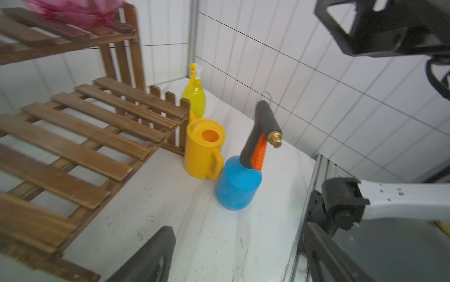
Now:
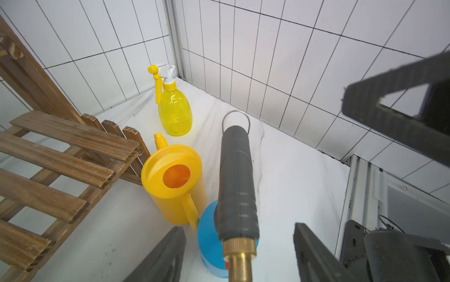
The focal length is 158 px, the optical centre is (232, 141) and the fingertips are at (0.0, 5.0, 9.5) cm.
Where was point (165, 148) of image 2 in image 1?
[201, 119]
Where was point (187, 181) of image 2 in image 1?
[217, 140]
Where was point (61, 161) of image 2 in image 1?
[141, 110]
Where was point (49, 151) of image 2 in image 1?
[130, 104]
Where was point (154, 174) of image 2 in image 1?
[195, 131]
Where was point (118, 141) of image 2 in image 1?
[174, 106]
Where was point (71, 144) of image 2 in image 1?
[141, 102]
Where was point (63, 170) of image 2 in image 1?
[143, 116]
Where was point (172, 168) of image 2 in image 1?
[206, 131]
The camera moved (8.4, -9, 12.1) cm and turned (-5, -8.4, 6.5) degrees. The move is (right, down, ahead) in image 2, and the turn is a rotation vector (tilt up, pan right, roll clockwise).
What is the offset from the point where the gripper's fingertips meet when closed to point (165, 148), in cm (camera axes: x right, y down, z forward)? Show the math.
Same point in image 1: (201, 119)
Lens distortion: small
With the camera's turn undone = (201, 119) rotated by (5, 8.4, -6.5) degrees = (221, 108)
Shift in x = 221 − 165 = 56 px
Pixels from centre = 221 − 232 = -11 px
Depth = (focal length × move right − pixels from centre × move ahead) / shift = (158 × 8.4 − (-11) × 12.1) / 56 = (1327.2 − (-133.1)) / 56 = 1460.3 / 56 = 26.1 cm
Right of the camera = (x − centre x) × depth / focal length = (165 − 232) × 26.1 / 158 = -11.1 cm
Down from the camera = (y − centre y) × depth / focal length = (148 − 141) × 26.1 / 158 = 1.2 cm
From the fingertips = (right, down, depth) − fingertips = (-11.1, 1.2, 26.1) − (0.0, 5.0, 9.5) = (-11.1, -3.8, 16.6) cm
Would the fingertips close on that exact spot? no
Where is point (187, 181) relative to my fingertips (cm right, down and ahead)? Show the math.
Same point in image 1: (217, 140)
Lens distortion: small
With the camera's turn undone = (217, 140) rotated by (5, 8.4, -6.5) degrees = (239, 127)
Shift in y = 127 − 181 = -54 px
Pixels from centre = 127 − 141 = -14 px
Depth = (focal length × move down − pixels from centre × move ahead) / shift = (158 × (-9) − (-14) × 12.1) / (-54) = (-1422 − (-169.4)) / (-54) = -1252.6 / (-54) = 23.2 cm
Right of the camera ≈ -6.6 cm
Down from the camera ≈ 5.5 cm
From the fingertips = (right, down, depth) − fingertips = (-6.6, 5.5, 23.2) − (0.0, 5.0, 9.5) = (-6.6, 0.5, 13.7) cm
Would the fingertips close on that exact spot? no
